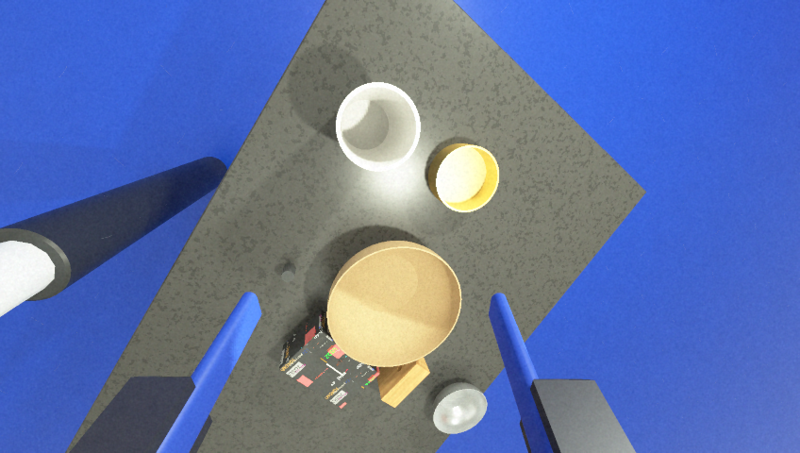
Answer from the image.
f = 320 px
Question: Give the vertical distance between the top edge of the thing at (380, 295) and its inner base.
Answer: 3 in

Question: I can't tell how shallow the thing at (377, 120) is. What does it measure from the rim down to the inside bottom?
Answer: 4 in

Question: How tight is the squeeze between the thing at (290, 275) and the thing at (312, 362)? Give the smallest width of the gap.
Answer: 3 in

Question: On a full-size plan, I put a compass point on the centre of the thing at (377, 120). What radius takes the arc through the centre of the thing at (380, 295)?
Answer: 9 in

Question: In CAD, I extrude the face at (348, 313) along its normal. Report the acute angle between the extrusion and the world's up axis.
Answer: 46 deg

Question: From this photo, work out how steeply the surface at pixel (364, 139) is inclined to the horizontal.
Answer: 0 deg

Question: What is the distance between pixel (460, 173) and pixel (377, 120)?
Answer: 5 in

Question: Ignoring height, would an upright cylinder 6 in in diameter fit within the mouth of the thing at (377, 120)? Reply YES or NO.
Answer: NO

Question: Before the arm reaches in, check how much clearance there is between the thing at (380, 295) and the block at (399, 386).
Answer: 1 in

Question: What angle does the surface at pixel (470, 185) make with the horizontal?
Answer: 0 deg

